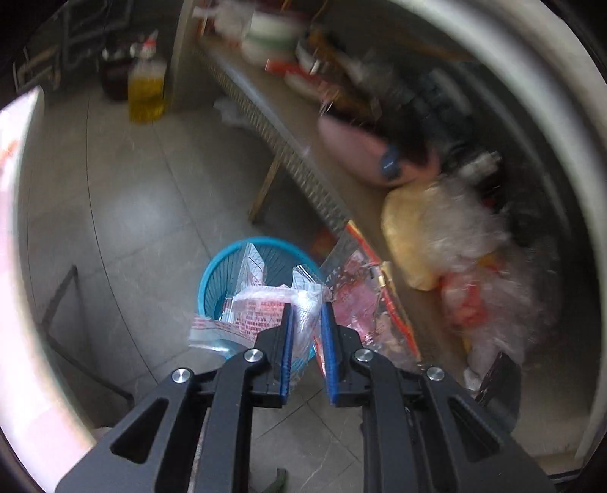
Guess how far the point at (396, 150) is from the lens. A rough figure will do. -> about 27 cm
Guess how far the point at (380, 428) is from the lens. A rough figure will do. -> about 5 cm
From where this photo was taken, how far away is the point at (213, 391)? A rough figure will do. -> about 6 cm
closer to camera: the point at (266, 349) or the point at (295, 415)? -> the point at (266, 349)
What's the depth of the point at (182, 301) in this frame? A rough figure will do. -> about 52 cm
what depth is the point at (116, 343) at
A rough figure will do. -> about 41 cm
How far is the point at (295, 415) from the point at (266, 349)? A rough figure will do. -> about 60 cm
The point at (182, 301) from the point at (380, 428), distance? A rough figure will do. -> about 58 cm
